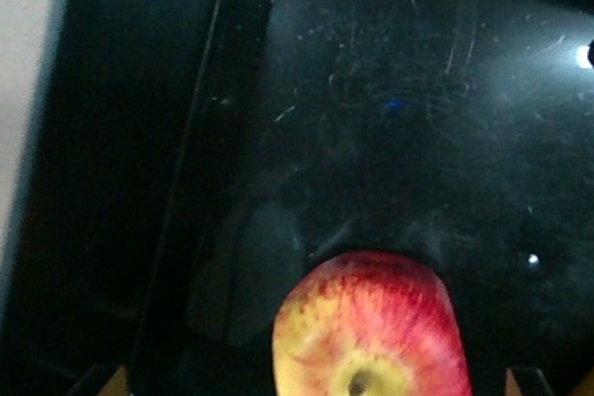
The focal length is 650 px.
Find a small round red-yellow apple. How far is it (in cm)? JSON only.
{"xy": [373, 385], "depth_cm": 20.3}
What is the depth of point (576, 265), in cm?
25.9
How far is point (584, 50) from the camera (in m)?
0.249
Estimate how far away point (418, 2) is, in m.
0.252
